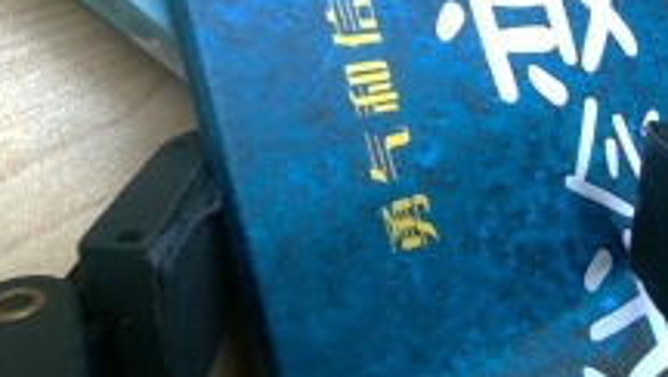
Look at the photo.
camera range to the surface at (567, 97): 9.6 cm
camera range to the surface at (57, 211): 10.2 cm
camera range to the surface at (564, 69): 9.7 cm
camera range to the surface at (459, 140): 8.8 cm
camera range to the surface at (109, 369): 6.7 cm
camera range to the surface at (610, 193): 9.7 cm
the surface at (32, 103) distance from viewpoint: 10.3 cm
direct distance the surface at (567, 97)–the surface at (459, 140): 2.1 cm
